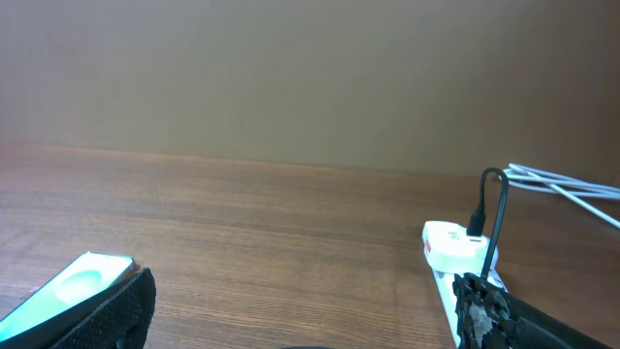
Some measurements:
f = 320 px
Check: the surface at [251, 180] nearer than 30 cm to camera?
No
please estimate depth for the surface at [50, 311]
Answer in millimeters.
About 293 mm
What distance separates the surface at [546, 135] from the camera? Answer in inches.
About 22.3 in
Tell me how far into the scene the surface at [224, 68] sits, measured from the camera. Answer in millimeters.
About 580 mm
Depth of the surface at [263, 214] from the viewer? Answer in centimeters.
About 47.0 cm
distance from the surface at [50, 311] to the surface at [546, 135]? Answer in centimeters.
About 75.7 cm
